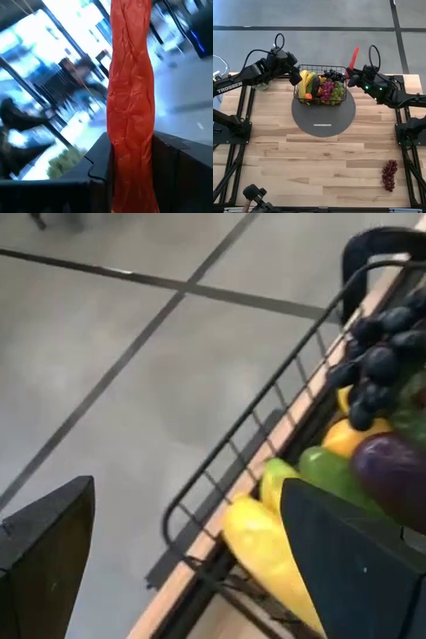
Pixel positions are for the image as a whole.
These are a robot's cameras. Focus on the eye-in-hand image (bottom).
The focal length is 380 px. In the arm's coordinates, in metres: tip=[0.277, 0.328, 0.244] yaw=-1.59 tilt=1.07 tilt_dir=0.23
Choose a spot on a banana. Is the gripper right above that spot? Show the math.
Banana: at (265, 551)
Going straight down, the gripper lands at: (280, 602)
Offset right in the image ≈ -0.001 m
Offset up in the image ≈ 0.026 m
Image right, in the arm's axes = (cos(yaw), sin(yaw)) = (cos(-1.59), sin(-1.59)) = (-0.019, -1.000)
Image up, in the arm's axes = (-sin(yaw), cos(yaw)) = (1.000, -0.019)
Move = offset right × image right + offset up × image up = -0.001 × (-0.019, -1.000) + 0.026 × (1.000, -0.019) = (0.026, 0.001) m
Goal = tip + move = (0.277, 0.328) + (0.026, 0.001) = (0.303, 0.329) m
Length of the move = √(0.026² + 0.001²) = 0.026 m
Lined up (within 0.02 m)? 0.026 ≥ 0.02, so no
